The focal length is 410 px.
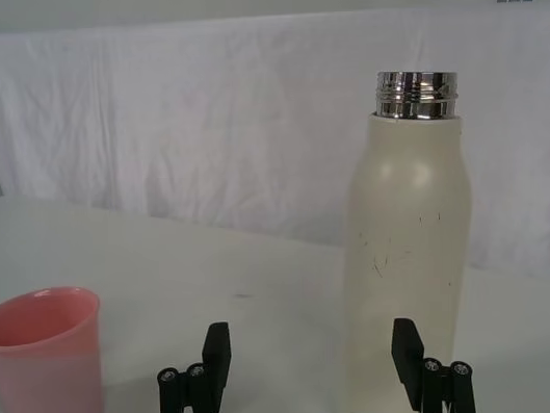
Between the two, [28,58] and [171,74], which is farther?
[28,58]

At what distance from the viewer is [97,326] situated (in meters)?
0.269

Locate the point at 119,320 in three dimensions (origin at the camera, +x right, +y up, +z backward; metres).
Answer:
(-0.151, -0.111, -0.404)

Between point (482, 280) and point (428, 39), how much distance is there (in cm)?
30.0

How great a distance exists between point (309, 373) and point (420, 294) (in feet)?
0.506

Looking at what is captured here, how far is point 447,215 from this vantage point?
195 mm

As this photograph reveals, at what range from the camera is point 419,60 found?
50.5 cm

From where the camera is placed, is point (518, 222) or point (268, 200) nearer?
point (518, 222)

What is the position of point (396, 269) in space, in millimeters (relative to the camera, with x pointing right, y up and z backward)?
(61, -32, -204)

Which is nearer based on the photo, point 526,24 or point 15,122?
point 526,24

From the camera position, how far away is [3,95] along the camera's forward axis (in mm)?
843

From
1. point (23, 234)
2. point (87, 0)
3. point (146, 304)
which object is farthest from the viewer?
point (87, 0)

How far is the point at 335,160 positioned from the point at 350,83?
0.109m

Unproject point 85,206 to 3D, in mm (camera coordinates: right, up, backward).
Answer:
(-338, 0, -749)

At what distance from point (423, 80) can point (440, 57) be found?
35.3 cm

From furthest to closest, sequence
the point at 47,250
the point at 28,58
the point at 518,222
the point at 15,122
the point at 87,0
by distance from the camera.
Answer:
the point at 87,0
the point at 15,122
the point at 28,58
the point at 47,250
the point at 518,222

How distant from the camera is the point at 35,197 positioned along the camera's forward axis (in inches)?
34.86

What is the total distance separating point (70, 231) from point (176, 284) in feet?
0.867

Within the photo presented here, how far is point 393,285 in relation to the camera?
20.7cm

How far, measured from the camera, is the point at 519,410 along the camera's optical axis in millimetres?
280

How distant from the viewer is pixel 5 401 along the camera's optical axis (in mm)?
244

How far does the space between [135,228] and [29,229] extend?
16.8cm

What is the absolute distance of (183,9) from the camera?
0.871 m
